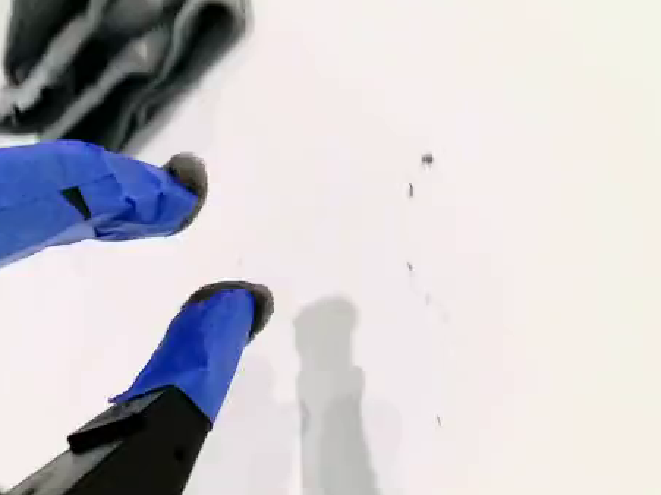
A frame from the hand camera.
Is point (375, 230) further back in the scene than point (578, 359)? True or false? True
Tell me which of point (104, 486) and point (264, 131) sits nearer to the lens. point (104, 486)
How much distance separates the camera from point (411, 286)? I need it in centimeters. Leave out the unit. 15.6
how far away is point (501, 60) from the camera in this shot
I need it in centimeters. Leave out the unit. 16.1
